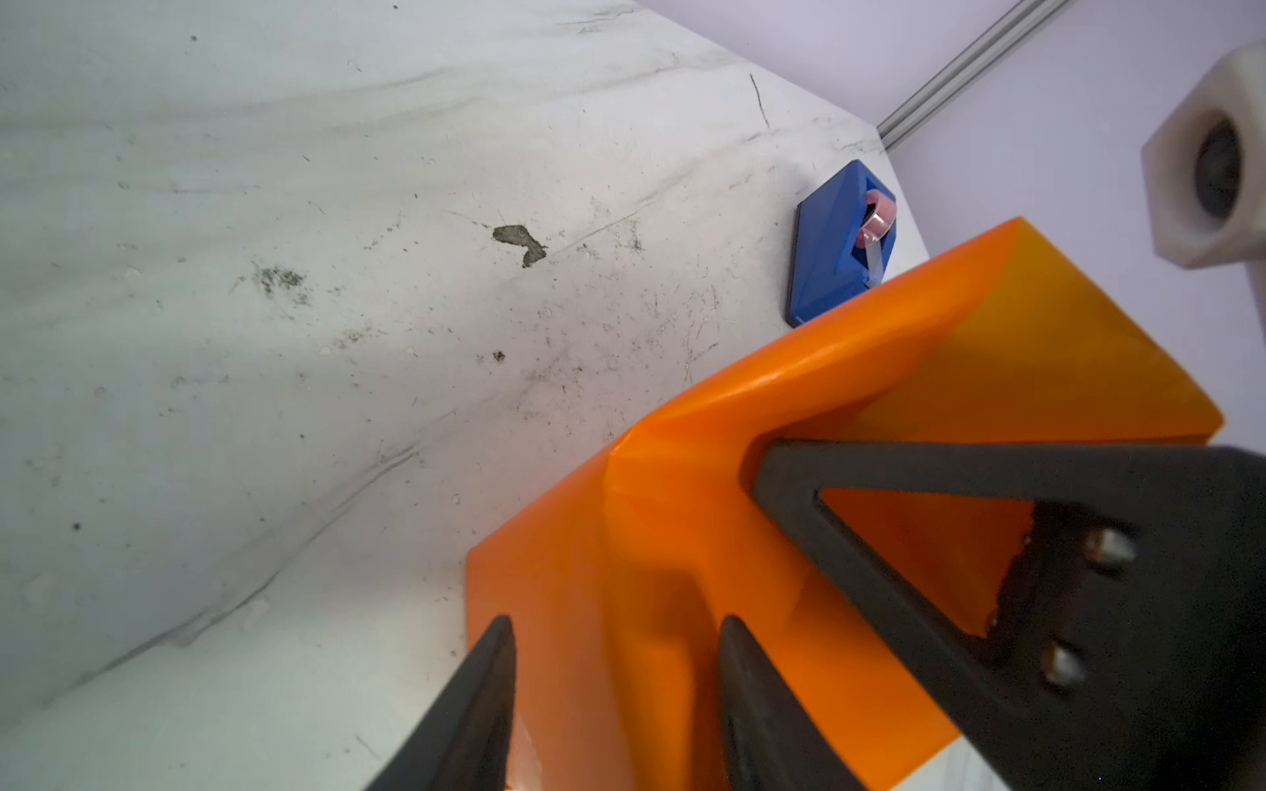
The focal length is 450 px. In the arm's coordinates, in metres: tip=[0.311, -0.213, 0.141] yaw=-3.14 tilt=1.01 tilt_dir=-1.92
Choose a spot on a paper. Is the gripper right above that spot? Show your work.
Paper: pixel (684, 581)
Where the gripper would land: (617, 647)
Offset right in the picture ≈ 0.013 m
Offset up in the picture ≈ 0.012 m
Picture right, in the arm's axes = (cos(yaw), sin(yaw)) = (cos(-3.14), sin(-3.14)) = (-1.000, -0.002)
Picture up, in the arm's axes = (-sin(yaw), cos(yaw)) = (0.002, -1.000)
Move = offset right × picture right + offset up × picture up = 0.013 × (-1.000, -0.002) + 0.012 × (0.002, -1.000) = (-0.013, -0.012) m
Target = tip + move = (0.311, -0.213) + (-0.013, -0.012) = (0.298, -0.225) m
Distance to move = √((-0.013)² + (-0.012)²) = 0.018 m
Lined up (within 0.02 m)? 0.018 < 0.02, so yes
